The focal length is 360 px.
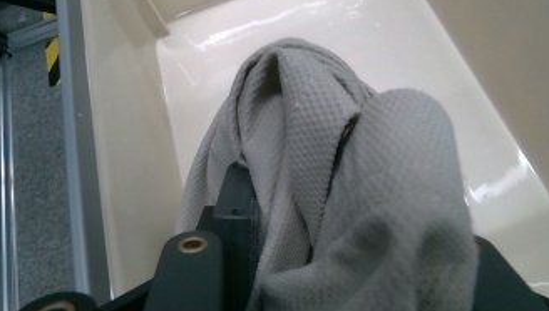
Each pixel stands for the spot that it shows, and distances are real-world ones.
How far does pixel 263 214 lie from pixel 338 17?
188 mm

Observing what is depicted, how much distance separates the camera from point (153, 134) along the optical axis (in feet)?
0.618

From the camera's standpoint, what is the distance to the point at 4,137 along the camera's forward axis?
1.055 meters

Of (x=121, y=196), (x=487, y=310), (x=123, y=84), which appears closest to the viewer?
(x=487, y=310)

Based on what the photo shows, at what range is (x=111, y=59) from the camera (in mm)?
170

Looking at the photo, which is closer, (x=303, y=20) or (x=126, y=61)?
(x=126, y=61)

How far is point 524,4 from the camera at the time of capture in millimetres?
159

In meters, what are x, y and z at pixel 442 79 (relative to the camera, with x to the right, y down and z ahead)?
(0.096, -0.044, 0.210)

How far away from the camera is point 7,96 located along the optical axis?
1.112 meters

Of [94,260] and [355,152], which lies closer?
[355,152]

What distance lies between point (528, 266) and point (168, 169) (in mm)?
181

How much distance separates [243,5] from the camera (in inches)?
9.91

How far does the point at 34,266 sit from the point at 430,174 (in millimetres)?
1082

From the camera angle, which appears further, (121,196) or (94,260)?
(121,196)

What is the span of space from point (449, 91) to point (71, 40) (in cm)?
19.0

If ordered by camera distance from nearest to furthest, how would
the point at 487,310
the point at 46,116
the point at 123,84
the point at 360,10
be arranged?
1. the point at 487,310
2. the point at 123,84
3. the point at 360,10
4. the point at 46,116

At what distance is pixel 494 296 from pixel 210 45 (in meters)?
0.221

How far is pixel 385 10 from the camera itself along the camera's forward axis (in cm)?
23.5

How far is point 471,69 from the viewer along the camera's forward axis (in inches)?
8.15

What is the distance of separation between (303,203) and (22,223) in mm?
1108

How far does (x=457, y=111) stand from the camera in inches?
7.93

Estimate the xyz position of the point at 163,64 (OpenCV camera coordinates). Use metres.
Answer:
(-0.074, -0.060, 0.241)

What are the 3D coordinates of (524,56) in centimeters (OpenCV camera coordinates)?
(11.4, -4.5, 16.7)
